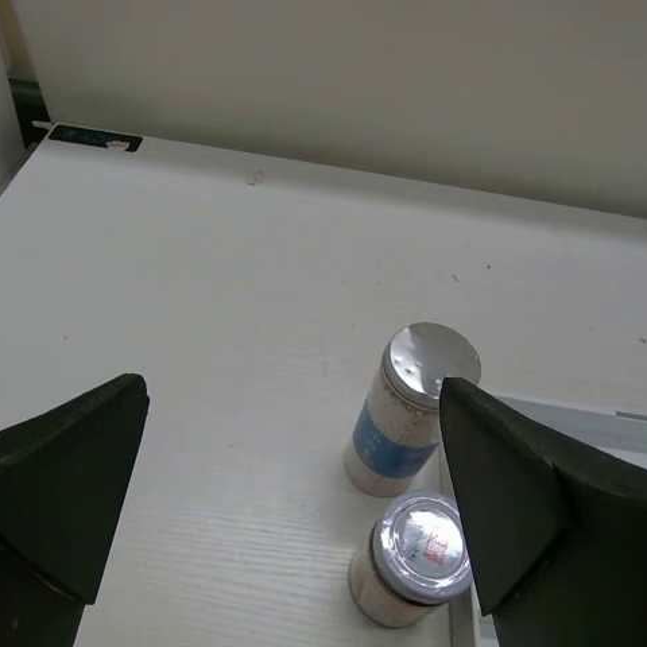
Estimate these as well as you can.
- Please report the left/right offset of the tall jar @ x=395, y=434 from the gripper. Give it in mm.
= 60 to the right
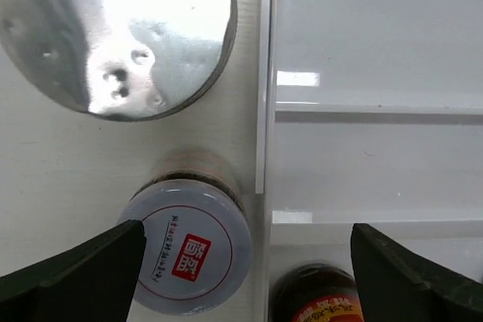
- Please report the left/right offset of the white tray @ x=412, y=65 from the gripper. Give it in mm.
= 103 to the right
